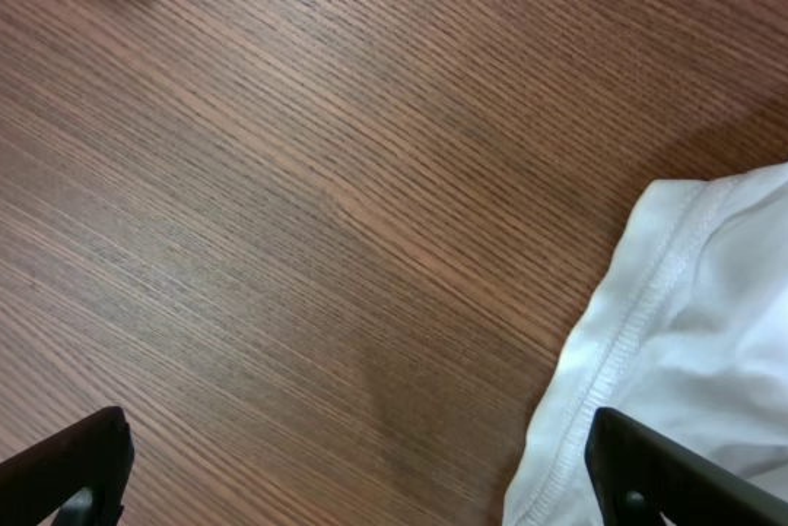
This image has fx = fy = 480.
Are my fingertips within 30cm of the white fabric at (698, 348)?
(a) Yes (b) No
a
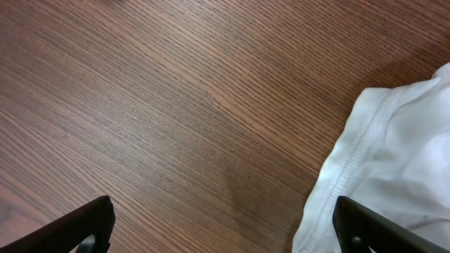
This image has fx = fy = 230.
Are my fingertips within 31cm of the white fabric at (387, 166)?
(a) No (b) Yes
b
